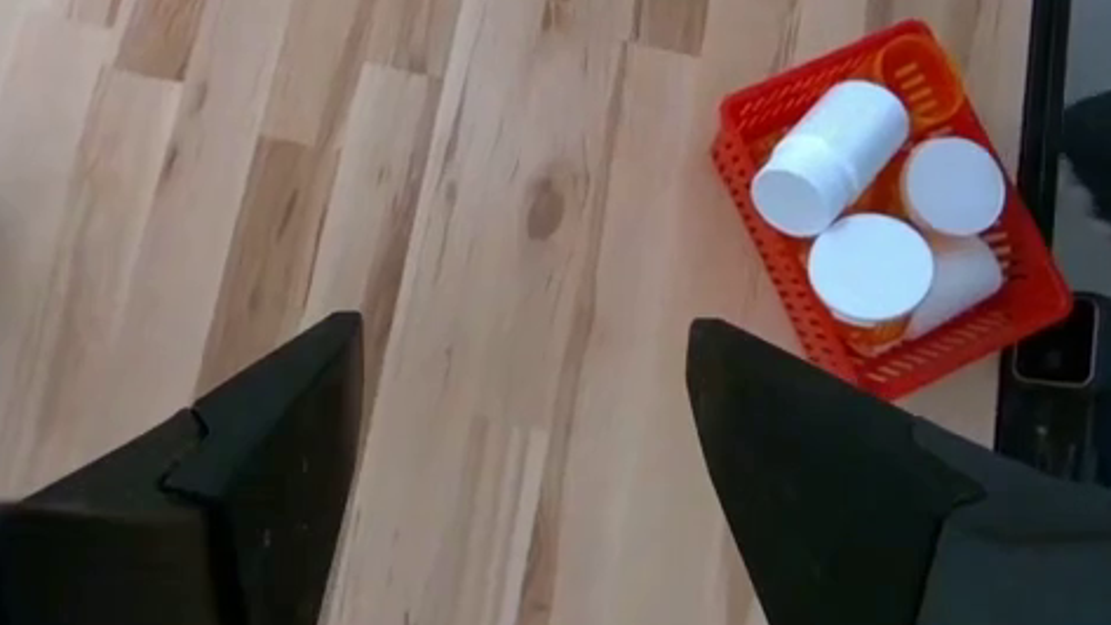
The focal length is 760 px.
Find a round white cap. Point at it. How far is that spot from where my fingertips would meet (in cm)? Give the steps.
Where the fingertips would meet: at (538, 359), depth ≈ 11.0 cm
Round white cap: at (872, 254), depth ≈ 30.6 cm
Ahead = object depth - fingertip depth = 30.6 - 11.0 = 19.6 cm
Right of the fingertips ≈ 15.4 cm
Down from the fingertips ≈ -0.7 cm
Distance = √(ahead² + right² + down²) = √(19.6² + 15.4² + (-0.7)²) = 24.9 cm
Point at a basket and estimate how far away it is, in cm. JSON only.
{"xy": [898, 57], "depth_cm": 35.7}
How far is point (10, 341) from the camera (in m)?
0.371
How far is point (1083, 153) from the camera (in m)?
0.313
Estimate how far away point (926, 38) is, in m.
0.353
